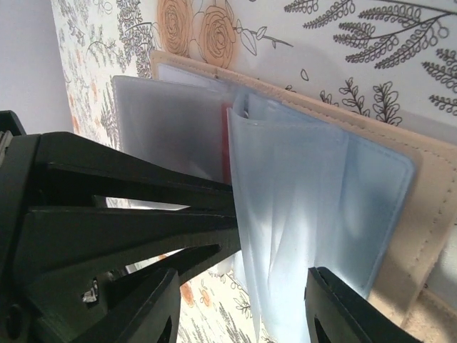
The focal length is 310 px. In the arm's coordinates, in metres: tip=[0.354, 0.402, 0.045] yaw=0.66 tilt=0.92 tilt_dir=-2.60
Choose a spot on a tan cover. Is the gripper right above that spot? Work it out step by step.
Tan cover: at (446, 162)
Where the gripper would land: (301, 255)
Gap right in the picture ≈ 0.035 m
Gap up in the picture ≈ 0.041 m
Picture right, in the arm's axes = (cos(yaw), sin(yaw)) = (cos(0.66), sin(0.66)) = (0.790, 0.613)
Picture up, in the arm's axes = (-sin(yaw), cos(yaw)) = (-0.613, 0.790)
Move = gap right · picture right + gap up · picture up = 0.035 · (0.790, 0.613) + 0.041 · (-0.613, 0.790) = (0.003, 0.054) m
Target = tip + move = (0.354, 0.402) + (0.003, 0.054) = (0.357, 0.456) m
Length of the move = √(0.003² + 0.054²) = 0.054 m
Lined up (within 0.02 m)? 0.054 ≥ 0.02, so no
